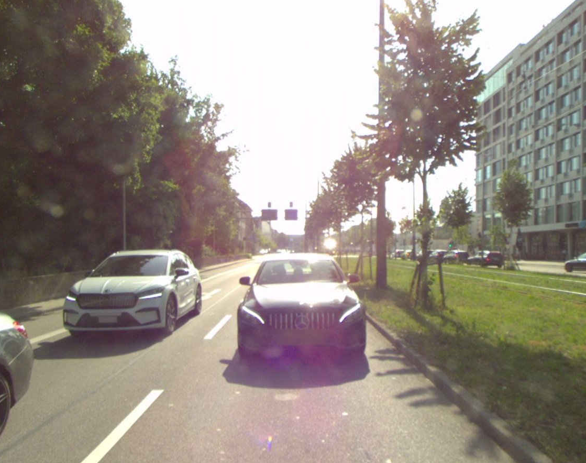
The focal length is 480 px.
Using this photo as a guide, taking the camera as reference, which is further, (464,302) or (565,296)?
(565,296)

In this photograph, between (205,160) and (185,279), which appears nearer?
(185,279)

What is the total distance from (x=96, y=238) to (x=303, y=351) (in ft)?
58.9

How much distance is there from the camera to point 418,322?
31.5 ft

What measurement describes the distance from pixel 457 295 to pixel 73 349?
447 inches

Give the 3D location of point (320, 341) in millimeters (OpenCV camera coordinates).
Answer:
(350, 1437, 6158)

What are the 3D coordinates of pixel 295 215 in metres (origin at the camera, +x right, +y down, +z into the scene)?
(0.20, -2.13, 66.39)

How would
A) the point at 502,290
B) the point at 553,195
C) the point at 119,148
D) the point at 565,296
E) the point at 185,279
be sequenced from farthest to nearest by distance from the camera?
1. the point at 553,195
2. the point at 119,148
3. the point at 502,290
4. the point at 565,296
5. the point at 185,279

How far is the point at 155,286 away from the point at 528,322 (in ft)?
24.2

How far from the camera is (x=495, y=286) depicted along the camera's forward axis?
1784 centimetres

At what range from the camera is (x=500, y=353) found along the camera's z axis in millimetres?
6570

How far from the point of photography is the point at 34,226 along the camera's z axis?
61.0 feet

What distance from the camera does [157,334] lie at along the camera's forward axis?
8.18 meters

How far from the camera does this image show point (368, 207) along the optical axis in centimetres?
2137

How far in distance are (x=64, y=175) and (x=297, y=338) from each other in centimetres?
1819

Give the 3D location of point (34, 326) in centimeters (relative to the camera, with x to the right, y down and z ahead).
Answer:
(-601, 221, 1092)

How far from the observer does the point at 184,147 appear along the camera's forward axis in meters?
32.0

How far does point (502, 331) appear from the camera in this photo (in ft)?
28.6

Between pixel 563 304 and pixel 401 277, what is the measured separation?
11.3 m

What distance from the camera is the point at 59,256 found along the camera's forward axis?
18.5m

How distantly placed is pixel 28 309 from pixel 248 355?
989 centimetres

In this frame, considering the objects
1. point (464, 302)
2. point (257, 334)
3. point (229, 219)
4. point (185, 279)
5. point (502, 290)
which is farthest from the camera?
point (229, 219)

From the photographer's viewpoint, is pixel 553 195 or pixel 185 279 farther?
pixel 553 195
